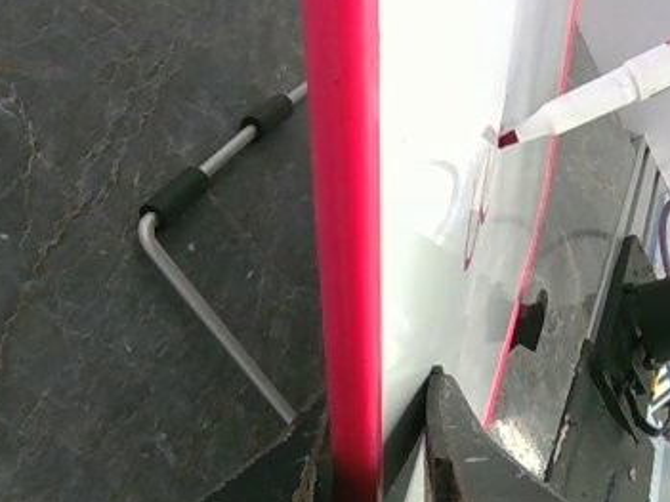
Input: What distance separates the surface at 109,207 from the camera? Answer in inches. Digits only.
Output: 9.1
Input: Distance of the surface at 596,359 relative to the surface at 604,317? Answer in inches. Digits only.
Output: 1.9
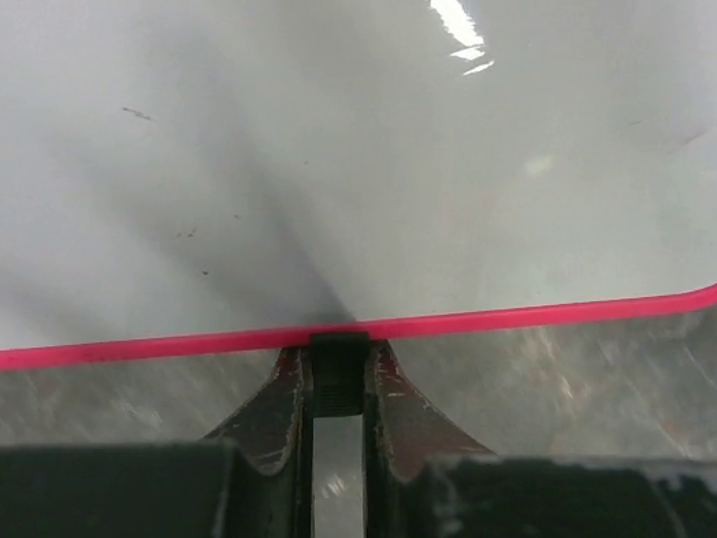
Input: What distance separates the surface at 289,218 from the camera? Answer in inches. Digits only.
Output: 5.7
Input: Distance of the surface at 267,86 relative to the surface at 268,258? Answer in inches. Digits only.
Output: 1.8
